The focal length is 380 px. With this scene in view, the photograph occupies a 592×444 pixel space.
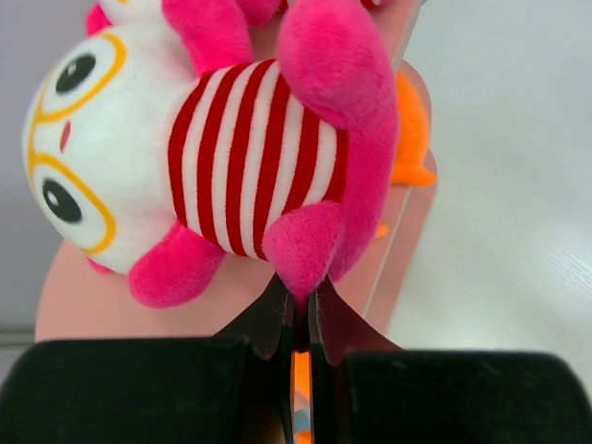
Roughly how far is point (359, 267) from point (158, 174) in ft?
0.790

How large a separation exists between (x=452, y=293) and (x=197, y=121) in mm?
450

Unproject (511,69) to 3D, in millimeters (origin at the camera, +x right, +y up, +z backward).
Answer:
(320, 226, -549)

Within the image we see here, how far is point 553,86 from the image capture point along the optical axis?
0.521 meters

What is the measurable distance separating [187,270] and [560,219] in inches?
19.66

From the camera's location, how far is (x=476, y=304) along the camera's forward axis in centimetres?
48.0

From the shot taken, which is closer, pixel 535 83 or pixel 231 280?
pixel 231 280

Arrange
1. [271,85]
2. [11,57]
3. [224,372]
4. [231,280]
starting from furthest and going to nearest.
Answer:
1. [11,57]
2. [231,280]
3. [271,85]
4. [224,372]

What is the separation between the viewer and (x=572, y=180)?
0.480 m

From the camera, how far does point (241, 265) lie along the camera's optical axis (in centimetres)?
20.7

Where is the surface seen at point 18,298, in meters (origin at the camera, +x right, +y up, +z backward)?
(-0.417, -0.115, -0.559)

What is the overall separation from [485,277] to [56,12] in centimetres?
56.1

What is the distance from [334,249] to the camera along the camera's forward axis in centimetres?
12.4

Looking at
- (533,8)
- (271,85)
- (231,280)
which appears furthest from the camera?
(533,8)

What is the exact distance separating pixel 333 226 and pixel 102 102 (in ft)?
0.349

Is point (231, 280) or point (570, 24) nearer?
point (231, 280)

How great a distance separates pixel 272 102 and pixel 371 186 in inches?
1.78

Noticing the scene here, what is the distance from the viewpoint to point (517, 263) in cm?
47.6

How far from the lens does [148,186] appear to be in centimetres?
15.2

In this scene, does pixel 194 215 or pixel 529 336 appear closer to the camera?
pixel 194 215

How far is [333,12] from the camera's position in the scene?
0.109 metres

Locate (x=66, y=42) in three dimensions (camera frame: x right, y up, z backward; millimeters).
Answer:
(-229, 179, -374)

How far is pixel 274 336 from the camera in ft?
0.256
